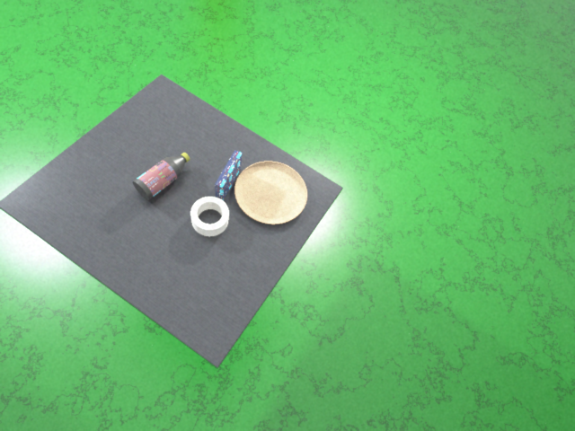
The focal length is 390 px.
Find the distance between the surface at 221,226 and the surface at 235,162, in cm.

20.4 cm

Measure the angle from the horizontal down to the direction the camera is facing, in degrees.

61°

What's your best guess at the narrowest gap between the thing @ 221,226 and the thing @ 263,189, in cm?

4.3 cm

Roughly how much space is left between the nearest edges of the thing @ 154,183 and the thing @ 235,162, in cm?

12.5 cm

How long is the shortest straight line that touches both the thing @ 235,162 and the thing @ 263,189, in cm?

1.0 cm

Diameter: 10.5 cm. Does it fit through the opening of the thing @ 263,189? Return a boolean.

true

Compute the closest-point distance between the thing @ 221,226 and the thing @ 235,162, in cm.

1.7 cm

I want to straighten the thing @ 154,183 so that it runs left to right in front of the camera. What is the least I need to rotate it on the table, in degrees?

50°

